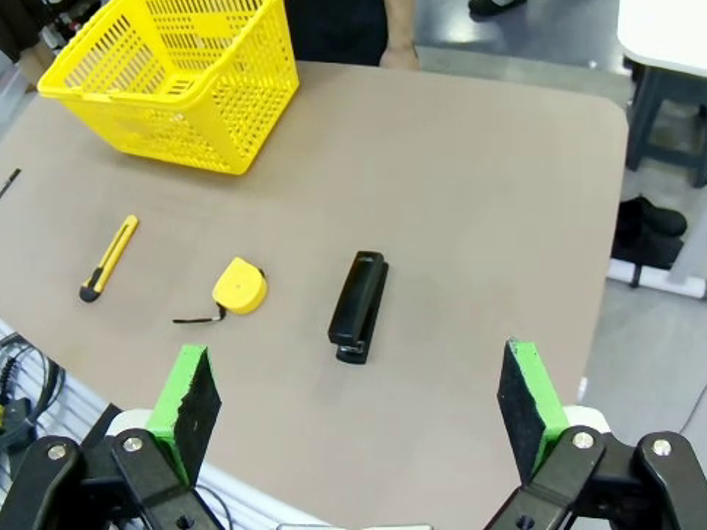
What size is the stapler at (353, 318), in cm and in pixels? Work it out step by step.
Real size ≈ 12.1 cm
Endpoints: (343, 362), (370, 251)
Size in the image = √((370 - 343)² + (362 - 251)²) = 114 px
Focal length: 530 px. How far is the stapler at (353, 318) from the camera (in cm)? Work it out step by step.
Depth = focal length × real size / size in the image = 530 × 12.1 / 114 = 56.3 cm
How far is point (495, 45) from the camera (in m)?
2.128
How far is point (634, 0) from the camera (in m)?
0.778
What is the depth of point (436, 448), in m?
0.466
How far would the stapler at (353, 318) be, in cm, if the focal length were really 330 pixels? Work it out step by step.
Depth = focal length × real size / size in the image = 330 × 12.1 / 114 = 35.0 cm
